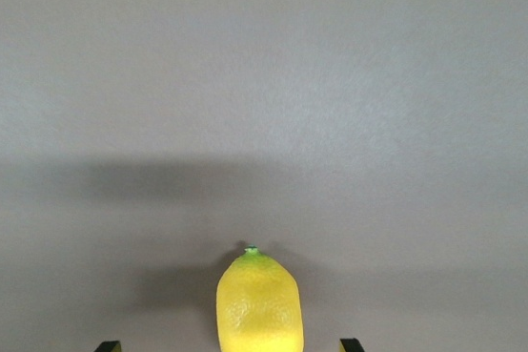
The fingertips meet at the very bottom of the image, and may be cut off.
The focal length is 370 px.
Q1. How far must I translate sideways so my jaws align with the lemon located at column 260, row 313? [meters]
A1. right by 0.014

